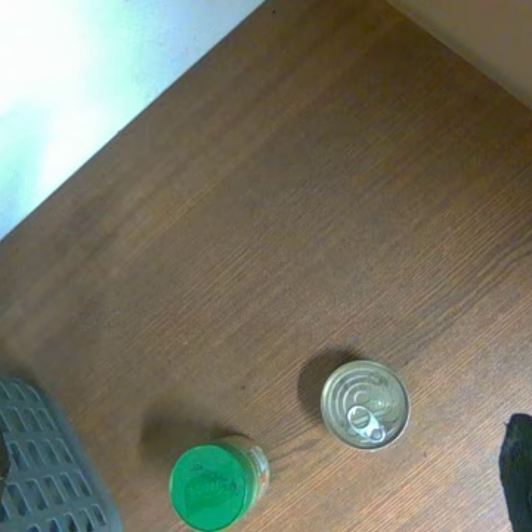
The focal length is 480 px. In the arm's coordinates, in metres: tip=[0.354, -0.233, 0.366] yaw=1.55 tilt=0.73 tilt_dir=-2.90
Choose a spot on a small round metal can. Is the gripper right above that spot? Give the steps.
Small round metal can: at (365, 398)
Spot straight below the gripper: (349, 406)
Offset right in the picture ≈ 0.015 m
Offset up in the picture ≈ 0.006 m
Picture right, in the arm's axes = (cos(yaw), sin(yaw)) = (cos(1.55), sin(1.55)) = (0.021, 1.000)
Picture up, in the arm's axes = (-sin(yaw), cos(yaw)) = (-1.000, 0.021)
Move = offset right × picture right + offset up × picture up = 0.015 × (0.021, 1.000) + 0.006 × (-1.000, 0.021) = (-0.006, 0.015) m
New position = tip + move = (0.354, -0.233) + (-0.006, 0.015) = (0.348, -0.218) m
Length of the move = √((-0.006)² + 0.015²) = 0.016 m
Lined up (within 0.02 m)? 0.016 < 0.02, so yes
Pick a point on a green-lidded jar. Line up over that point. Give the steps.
Green-lidded jar: at (220, 475)
Spot straight below the gripper: (349, 406)
Offset right in the picture ≈ -0.100 m
Offset up in the picture ≈ -0.053 m
Picture right, in the arm's axes = (cos(yaw), sin(yaw)) = (cos(1.55), sin(1.55)) = (0.021, 1.000)
Picture up, in the arm's axes = (-sin(yaw), cos(yaw)) = (-1.000, 0.021)
Move = offset right × picture right + offset up × picture up = -0.100 × (0.021, 1.000) + (-0.053) × (-1.000, 0.021) = (0.051, -0.101) m
New position = tip + move = (0.354, -0.233) + (0.051, -0.101) = (0.405, -0.334) m
Length of the move = √(0.051² + (-0.101)²) = 0.113 m
Lined up before the move (within 0.02 m)? 0.113 ≥ 0.02, so no
